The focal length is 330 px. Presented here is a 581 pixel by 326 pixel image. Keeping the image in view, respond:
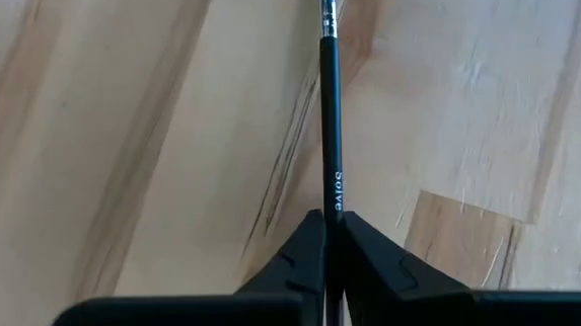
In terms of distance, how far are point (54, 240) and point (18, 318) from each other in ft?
0.084

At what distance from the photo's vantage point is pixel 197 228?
104 mm

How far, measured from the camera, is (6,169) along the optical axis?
102 mm

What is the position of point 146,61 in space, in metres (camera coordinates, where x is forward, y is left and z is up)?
(0.104, 0.044, 0.031)

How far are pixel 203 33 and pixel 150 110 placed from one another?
29mm

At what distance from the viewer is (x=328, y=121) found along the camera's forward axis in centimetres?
10.0

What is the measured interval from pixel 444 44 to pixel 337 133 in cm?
4.9

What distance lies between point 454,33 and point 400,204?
0.196 ft

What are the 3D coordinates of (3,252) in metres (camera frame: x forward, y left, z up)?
(0.102, 0.086, -0.027)

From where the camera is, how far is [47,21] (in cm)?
10.3

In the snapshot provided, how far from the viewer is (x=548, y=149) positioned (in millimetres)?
109

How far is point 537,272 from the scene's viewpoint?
10.8cm

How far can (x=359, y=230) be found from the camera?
8.9 cm

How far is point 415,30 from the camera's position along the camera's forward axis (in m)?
0.107

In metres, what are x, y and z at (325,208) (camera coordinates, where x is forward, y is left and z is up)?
(0.099, -0.011, -0.014)

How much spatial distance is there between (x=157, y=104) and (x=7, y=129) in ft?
0.147

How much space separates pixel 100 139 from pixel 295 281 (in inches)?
3.07

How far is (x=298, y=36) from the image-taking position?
106 mm
